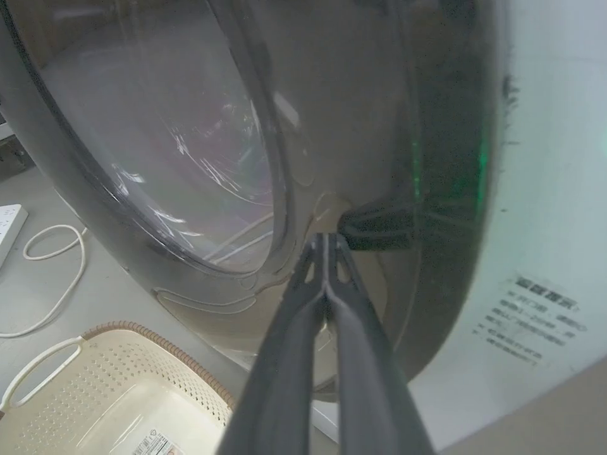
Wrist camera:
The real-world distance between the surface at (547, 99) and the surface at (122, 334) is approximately 0.560 m.
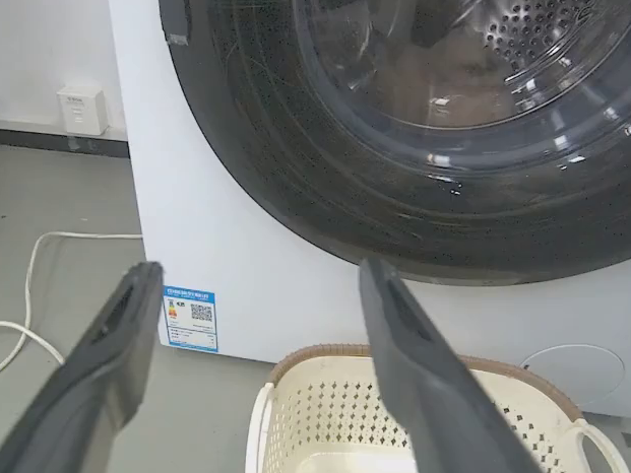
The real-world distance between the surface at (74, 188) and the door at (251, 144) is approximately 0.767 m.
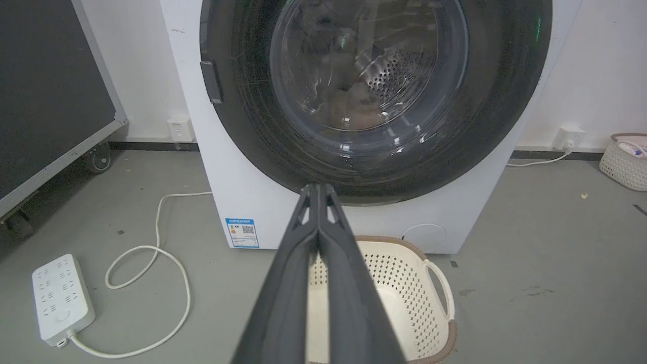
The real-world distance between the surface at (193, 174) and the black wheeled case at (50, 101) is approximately 0.493 m.
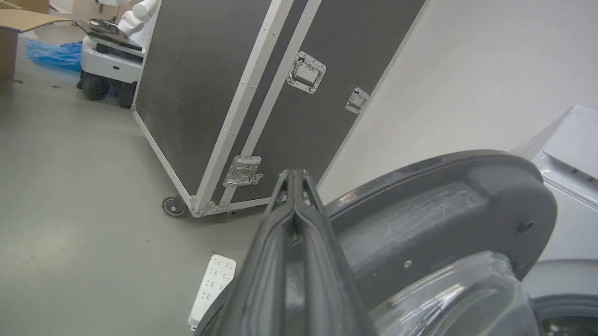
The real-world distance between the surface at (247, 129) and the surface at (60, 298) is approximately 0.659 m.
